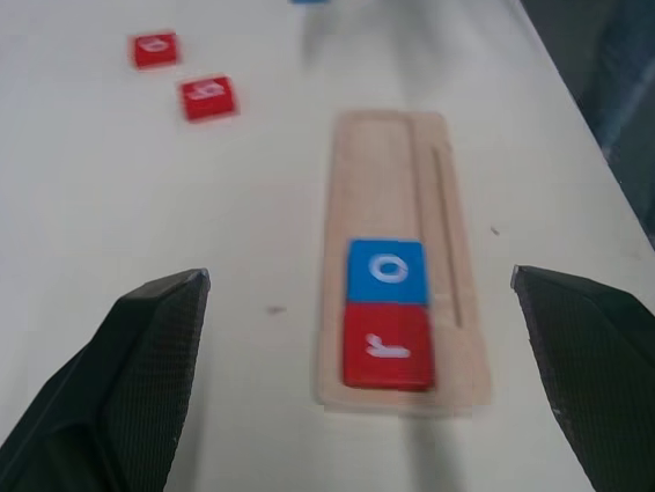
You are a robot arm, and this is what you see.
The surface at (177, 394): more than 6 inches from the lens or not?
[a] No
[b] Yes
a
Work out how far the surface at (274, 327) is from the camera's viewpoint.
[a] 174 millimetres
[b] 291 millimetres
a
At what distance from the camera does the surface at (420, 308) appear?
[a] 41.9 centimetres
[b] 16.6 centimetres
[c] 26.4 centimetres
b
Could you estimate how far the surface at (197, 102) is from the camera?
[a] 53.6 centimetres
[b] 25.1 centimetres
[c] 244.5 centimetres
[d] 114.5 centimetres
b
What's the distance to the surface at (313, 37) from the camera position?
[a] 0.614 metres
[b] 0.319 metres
b
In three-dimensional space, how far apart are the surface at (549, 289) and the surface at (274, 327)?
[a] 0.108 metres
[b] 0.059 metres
a
